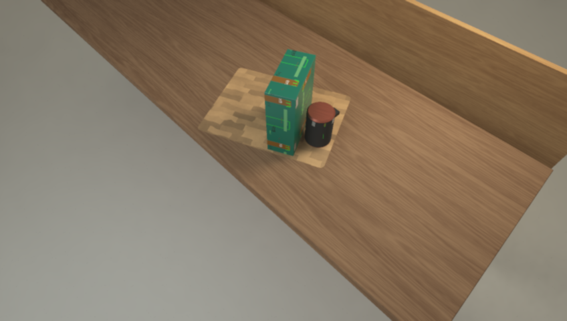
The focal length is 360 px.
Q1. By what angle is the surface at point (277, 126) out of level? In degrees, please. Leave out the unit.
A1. 90

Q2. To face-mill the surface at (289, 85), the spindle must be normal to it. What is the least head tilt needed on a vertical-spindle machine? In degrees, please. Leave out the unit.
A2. 0

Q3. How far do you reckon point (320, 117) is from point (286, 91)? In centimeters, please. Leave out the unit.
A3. 13

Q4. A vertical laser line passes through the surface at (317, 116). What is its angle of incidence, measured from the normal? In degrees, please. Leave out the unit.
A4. 1

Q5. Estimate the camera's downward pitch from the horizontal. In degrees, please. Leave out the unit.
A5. 54

